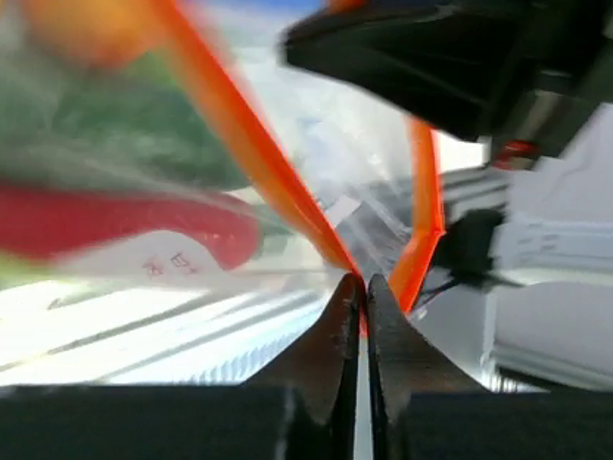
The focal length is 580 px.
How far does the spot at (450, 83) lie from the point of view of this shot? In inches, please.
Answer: 7.6 inches
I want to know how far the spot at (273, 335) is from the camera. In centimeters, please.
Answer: 53.4 centimeters
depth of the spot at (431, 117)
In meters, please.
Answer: 0.206 meters
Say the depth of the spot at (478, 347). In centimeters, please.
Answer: 91.3 centimeters
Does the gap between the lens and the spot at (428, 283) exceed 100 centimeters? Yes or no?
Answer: no
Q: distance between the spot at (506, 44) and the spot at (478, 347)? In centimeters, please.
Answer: 81.5 centimeters
